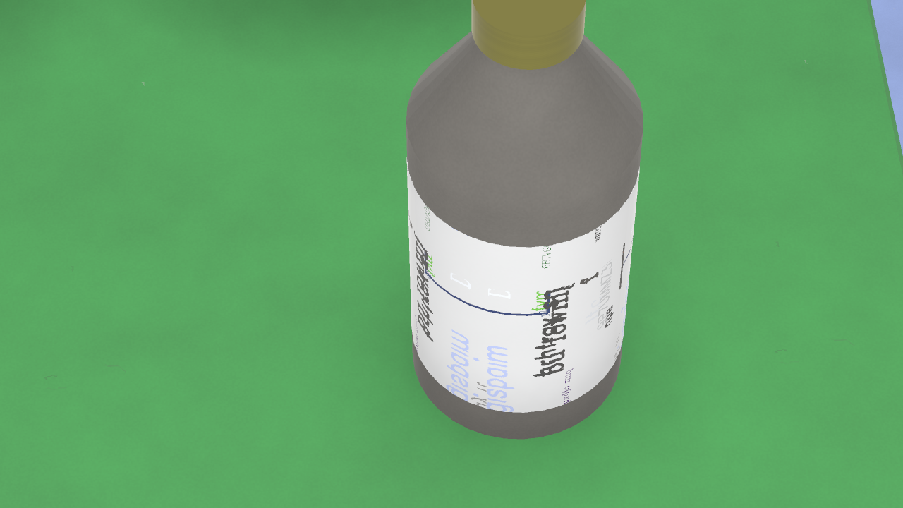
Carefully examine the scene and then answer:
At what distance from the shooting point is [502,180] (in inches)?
24.53

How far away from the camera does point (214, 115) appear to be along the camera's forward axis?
79.6cm

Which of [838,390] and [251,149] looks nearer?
[838,390]

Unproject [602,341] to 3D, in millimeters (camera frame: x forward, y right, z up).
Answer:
(692, 45, -26)

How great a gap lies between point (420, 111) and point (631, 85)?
6.1 centimetres

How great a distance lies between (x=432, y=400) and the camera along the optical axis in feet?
2.372

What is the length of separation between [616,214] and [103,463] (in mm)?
182

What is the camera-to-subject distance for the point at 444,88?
2.065 feet

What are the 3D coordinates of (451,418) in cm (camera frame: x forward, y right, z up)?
(71.9, 0.0, -5.1)

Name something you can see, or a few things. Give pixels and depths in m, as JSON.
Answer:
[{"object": "bottle", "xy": [521, 219], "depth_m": 0.629}]

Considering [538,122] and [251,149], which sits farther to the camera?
[251,149]

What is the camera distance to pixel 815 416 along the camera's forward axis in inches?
28.36

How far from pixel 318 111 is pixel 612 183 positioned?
19.0 centimetres

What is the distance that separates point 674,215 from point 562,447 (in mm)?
99

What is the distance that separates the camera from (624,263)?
0.676m

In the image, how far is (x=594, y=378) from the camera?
0.705 metres

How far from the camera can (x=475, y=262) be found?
648mm
